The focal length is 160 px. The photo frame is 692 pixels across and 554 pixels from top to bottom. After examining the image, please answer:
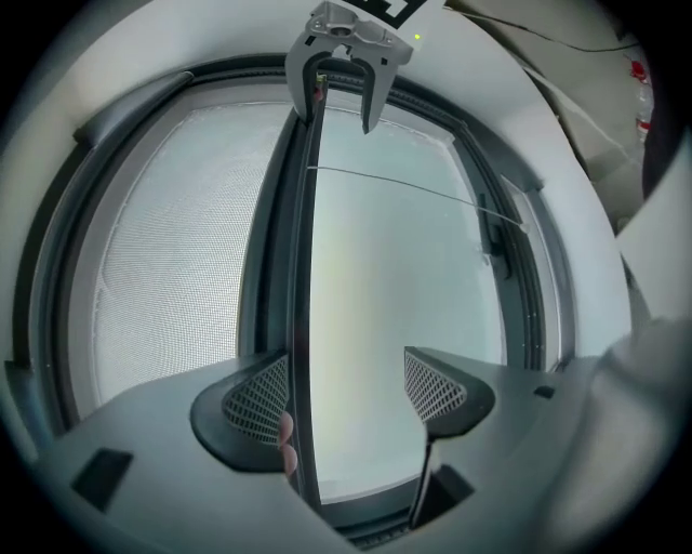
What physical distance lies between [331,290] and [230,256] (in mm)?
130

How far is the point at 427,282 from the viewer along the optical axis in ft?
0.752

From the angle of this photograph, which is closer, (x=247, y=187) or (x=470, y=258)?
(x=247, y=187)

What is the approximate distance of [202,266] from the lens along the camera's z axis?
16.1 cm

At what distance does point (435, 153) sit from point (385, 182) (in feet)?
0.828

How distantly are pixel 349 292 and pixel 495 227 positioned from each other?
332 millimetres

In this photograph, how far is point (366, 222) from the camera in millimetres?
229

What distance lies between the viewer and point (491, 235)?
0.858 feet

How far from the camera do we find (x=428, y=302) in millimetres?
221

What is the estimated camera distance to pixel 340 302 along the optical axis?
191mm

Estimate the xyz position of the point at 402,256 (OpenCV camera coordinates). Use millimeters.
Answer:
(82, -26, 229)

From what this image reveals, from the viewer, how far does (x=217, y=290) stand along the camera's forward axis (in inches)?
6.29

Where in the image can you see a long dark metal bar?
(302,314)

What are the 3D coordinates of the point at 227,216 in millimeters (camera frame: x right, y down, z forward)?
(-159, -77, 183)

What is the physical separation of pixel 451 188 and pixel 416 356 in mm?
402

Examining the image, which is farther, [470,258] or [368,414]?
[470,258]

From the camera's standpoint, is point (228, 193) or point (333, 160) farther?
point (333, 160)

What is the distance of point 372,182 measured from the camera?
25.6 centimetres
